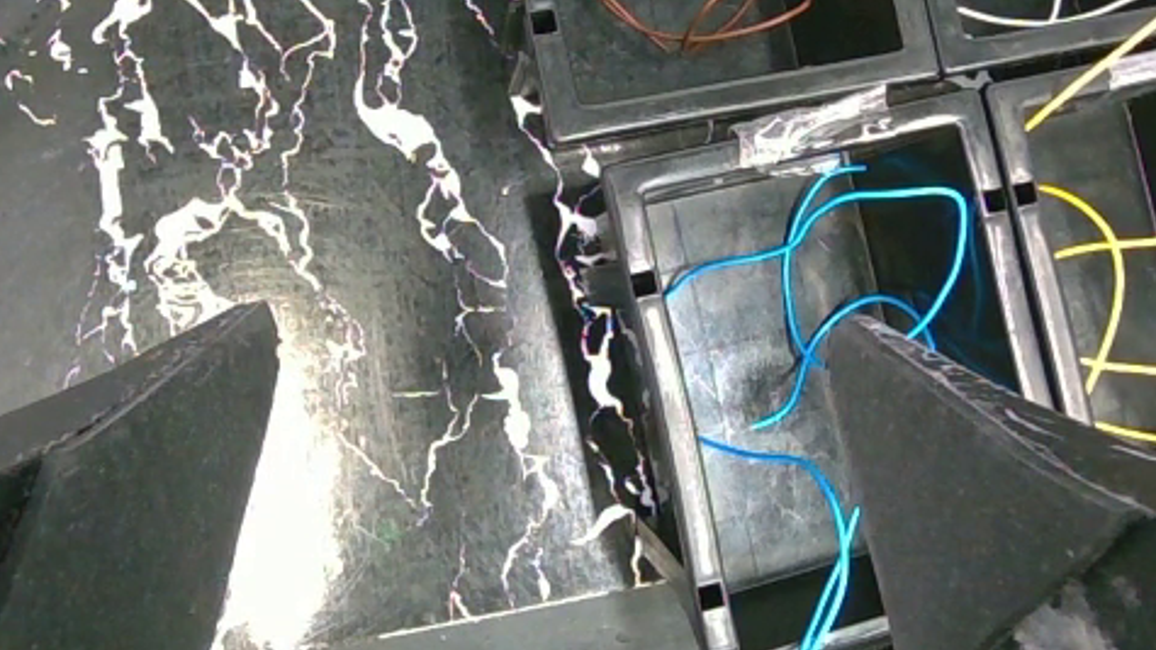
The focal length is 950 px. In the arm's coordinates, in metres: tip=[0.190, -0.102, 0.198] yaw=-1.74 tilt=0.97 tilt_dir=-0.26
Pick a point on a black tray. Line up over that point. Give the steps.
Black tray: pixel (743, 541)
Spot straight below the gripper: (492, 321)
Error right in the picture: about 0.091 m
Error up in the picture: about -0.078 m
Picture right, in the arm's axes = (cos(yaw), sin(yaw)) = (cos(-1.74), sin(-1.74)) = (-0.168, -0.986)
Picture up, in the arm's axes = (-sin(yaw), cos(yaw)) = (0.986, -0.168)
Move = error right * picture right + error up * picture up = 0.091 * (-0.168, -0.986) + (-0.078) * (0.986, -0.168) = (-0.092, -0.077) m
Target = tip + move = (0.190, -0.102) + (-0.092, -0.077) = (0.098, -0.179) m
Distance to move = sqrt((-0.092)^2 + (-0.077)^2) = 0.120 m
Lined up before the move (within 0.02 m)? 0.120 >= 0.02, so no
